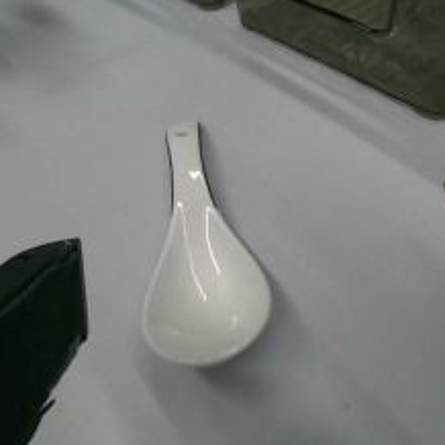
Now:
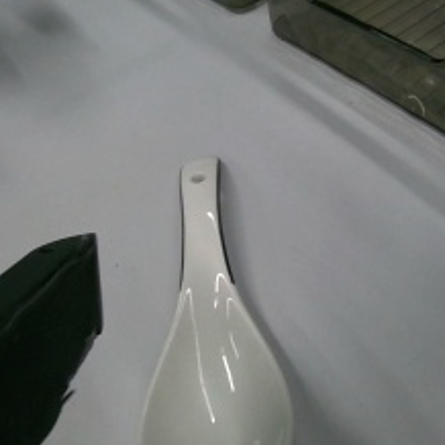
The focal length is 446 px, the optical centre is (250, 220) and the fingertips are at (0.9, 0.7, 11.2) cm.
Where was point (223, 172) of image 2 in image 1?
[203, 132]
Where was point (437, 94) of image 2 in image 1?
[378, 61]
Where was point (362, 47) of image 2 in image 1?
[316, 28]
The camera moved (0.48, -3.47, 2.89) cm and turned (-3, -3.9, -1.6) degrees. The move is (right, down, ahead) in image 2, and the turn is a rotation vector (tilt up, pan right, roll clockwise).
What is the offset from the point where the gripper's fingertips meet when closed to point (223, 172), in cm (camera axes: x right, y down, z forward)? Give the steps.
Match in image 1: (203, 132)
Lens distortion: small
Corrected for the turn = (203, 132) rotated by (3, 3.9, 1.6) degrees = (236, 107)
Parallax in y = 107 - 172 = -65 px
Pixels from centre = 107 - 220 = -113 px
Depth = (focal length × move down - pixels from centre × move ahead) / parallax = (446 × (-3.47) - (-113) × 2.89) / (-65) = (-1547.62 - (-326.57)) / (-65) = -1221.05 / (-65) = 18.8 cm
Right of the camera = (x - centre x) × depth / focal length = (223 - 250) × 18.8 / 446 = -1.1 cm
Down from the camera = (y - centre y) × depth / focal length = (172 - 220) × 18.8 / 446 = -2.0 cm
From the fingertips = (right, down, depth) - fingertips = (-1.1, -2.0, 18.8) - (0.9, 0.7, 11.2) = (-2.0, -2.7, 7.6) cm
Between the fingers? no
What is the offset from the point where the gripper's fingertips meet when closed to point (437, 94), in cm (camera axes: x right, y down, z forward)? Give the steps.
Match in image 1: (378, 61)
Lens distortion: small
Corrected for the turn = (378, 61) rotated by (3, 3.9, 1.6) degrees = (420, 34)
Parallax in y = 34 - 94 = -60 px
Pixels from centre = 34 - 220 = -186 px
Depth = (focal length × move down - pixels from centre × move ahead) / parallax = (446 × (-3.47) - (-186) × 2.89) / (-60) = (-1547.62 - (-537.54)) / (-60) = -1010.08 / (-60) = 16.8 cm
Right of the camera = (x - centre x) × depth / focal length = (437 - 250) × 16.8 / 446 = 7.0 cm
Down from the camera = (y - centre y) × depth / focal length = (94 - 220) × 16.8 / 446 = -4.7 cm
From the fingertips = (right, down, depth) - fingertips = (7.0, -4.7, 16.8) - (0.9, 0.7, 11.2) = (6.1, -5.4, 5.6) cm
Between the fingers? no
